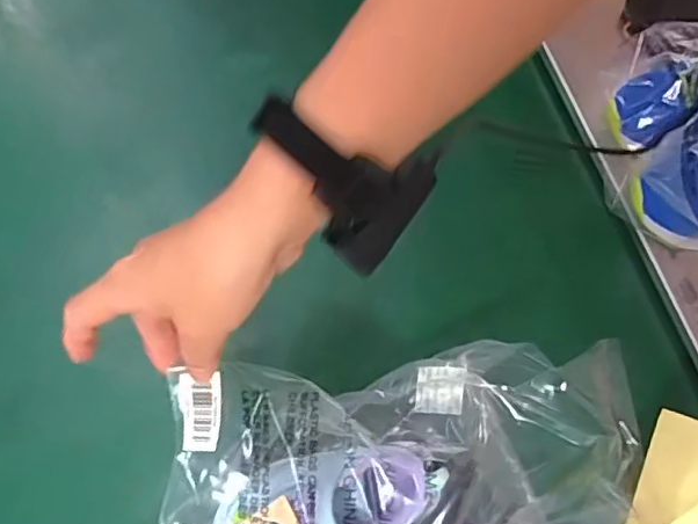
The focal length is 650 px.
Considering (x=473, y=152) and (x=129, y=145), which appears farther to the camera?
(x=129, y=145)

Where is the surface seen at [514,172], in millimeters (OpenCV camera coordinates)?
(135, -72, 520)

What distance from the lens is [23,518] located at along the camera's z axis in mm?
511

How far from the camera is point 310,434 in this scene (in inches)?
16.03

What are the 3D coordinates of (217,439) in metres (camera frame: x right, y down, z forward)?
(-0.081, 0.114, 0.420)

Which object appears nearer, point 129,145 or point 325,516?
point 325,516

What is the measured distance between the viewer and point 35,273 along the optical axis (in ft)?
1.839

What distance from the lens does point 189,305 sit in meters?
0.337

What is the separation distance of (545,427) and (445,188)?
199mm

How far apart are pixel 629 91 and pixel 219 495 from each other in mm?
410

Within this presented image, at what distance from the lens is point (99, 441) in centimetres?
53.3

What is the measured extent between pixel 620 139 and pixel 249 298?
0.321 meters

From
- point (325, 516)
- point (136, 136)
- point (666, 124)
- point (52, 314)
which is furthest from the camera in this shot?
point (136, 136)

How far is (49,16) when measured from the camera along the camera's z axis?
2.083 feet

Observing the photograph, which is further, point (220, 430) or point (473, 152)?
point (473, 152)

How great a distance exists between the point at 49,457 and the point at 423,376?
29.4 cm

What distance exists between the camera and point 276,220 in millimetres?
322

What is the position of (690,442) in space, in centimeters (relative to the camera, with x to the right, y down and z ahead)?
(25.3, 13.4, 44.0)

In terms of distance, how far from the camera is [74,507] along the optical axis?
20.40 inches

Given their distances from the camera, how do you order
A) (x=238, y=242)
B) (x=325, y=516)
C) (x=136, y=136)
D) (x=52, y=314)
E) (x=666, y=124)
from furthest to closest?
(x=136, y=136) > (x=52, y=314) > (x=666, y=124) > (x=325, y=516) > (x=238, y=242)

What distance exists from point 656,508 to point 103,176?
0.513 m

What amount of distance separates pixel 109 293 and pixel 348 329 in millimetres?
197

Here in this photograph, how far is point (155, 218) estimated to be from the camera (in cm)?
58.1
